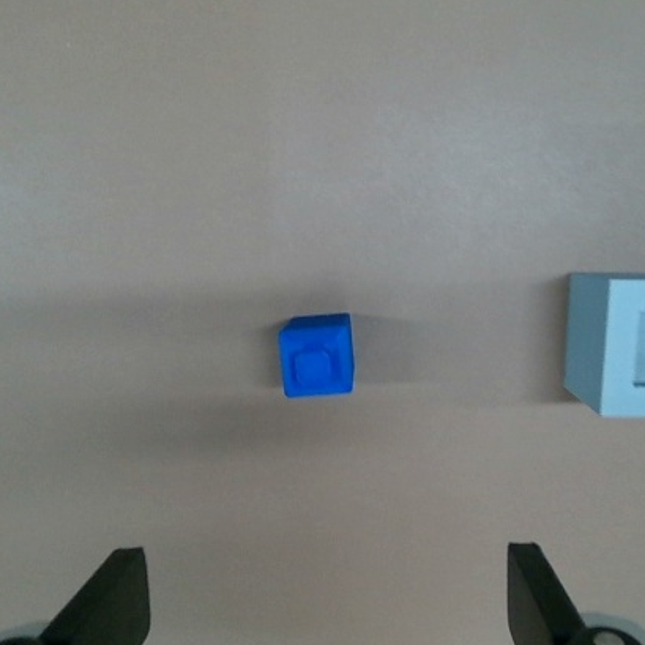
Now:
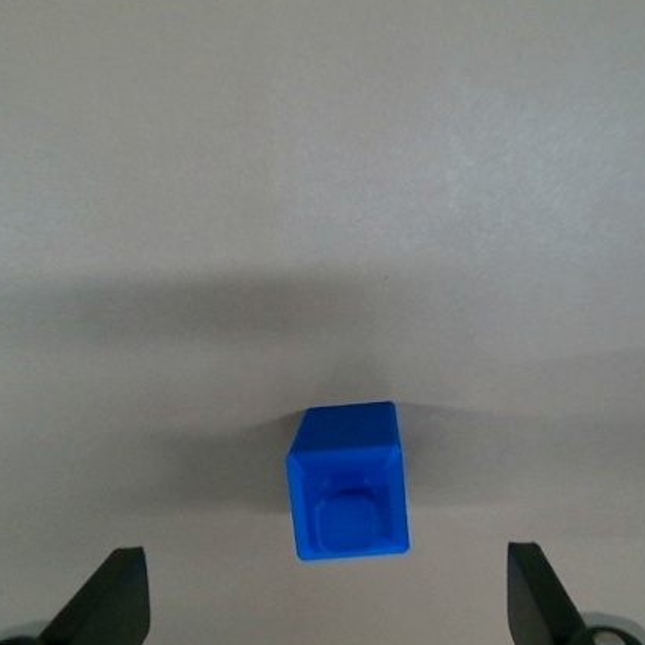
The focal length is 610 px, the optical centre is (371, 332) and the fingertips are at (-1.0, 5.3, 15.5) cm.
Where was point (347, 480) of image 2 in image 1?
[314, 346]
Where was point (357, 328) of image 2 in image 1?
[325, 264]
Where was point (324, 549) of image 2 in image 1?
[301, 388]
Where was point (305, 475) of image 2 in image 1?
[289, 343]
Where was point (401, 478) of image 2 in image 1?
[349, 347]
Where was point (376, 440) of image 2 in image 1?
[333, 323]
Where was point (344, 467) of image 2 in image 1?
[313, 339]
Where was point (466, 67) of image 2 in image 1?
[395, 94]
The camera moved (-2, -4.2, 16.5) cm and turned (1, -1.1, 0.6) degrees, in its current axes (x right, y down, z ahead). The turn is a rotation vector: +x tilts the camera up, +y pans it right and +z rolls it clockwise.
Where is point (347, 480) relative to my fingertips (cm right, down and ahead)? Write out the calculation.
Match in image 1: (314, 346)
Lens distortion: small
Without the rotation = (314, 346) rotated by (-1, 1.1, -0.6) degrees = (326, 357)
Parallax in y = 357 − 480 = -123 px
Pixels from centre = 357 − 332 = 25 px
Depth = (focal length × move down − pixels from centre × move ahead) / parallax = (610 × (-4.2) − 25 × 16.5) / (-123) = (-2562 − 412.5) / (-123) = -2974.5 / (-123) = 24.2 cm
Right of the camera = (x − centre x) × depth / focal length = (347 − 371) × 24.2 / 610 = -1.0 cm
Down from the camera = (y − centre y) × depth / focal length = (480 − 332) × 24.2 / 610 = 5.9 cm
From the fingertips = (right, down, depth) − fingertips = (-1.0, 5.9, 24.2) − (-1.0, 5.3, 15.5) = (0.0, 0.6, 8.7) cm
Between the fingers? no
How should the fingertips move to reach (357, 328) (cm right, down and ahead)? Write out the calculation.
Match in image 1: (325, 264)
Lens distortion: small
Without the rotation = (325, 264) rotated by (-1, 1.1, -0.6) degrees = (336, 275)
Parallax in y = 275 − 328 = -53 px
Pixels from centre = 275 − 332 = -57 px
Depth = (focal length × move down − pixels from centre × move ahead) / parallax = (610 × (-4.2) − (-57) × 16.5) / (-53) = (-2562 − (-940.5)) / (-53) = -1621.5 / (-53) = 30.6 cm
Right of the camera = (x − centre x) × depth / focal length = (357 − 371) × 30.6 / 610 = -0.7 cm
Down from the camera = (y − centre y) × depth / focal length = (328 − 332) × 30.6 / 610 = -0.2 cm
From the fingertips = (right, down, depth) − fingertips = (-0.7, -0.2, 30.6) − (-1.0, 5.3, 15.5) = (0.3, -5.5, 15.1) cm
Between the fingers? no
